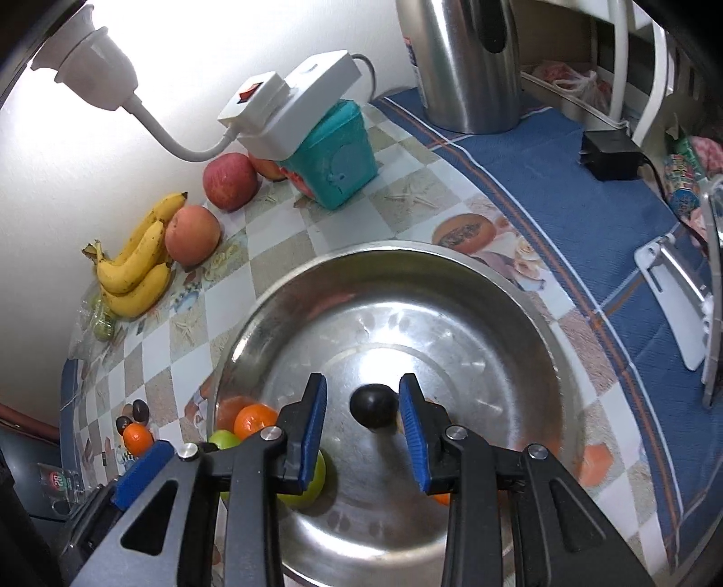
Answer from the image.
Which one is farther, camera-wise: the point at (265, 288) or the point at (548, 235)?
point at (265, 288)
Give me the range from the camera to the point at (429, 411). (in millimetres) No need to be exact.
90
Is the point at (403, 325) less than 90 millimetres out from the lens?
No
Identify the one closer to the camera: the point at (326, 498) or the point at (269, 305).
point at (326, 498)
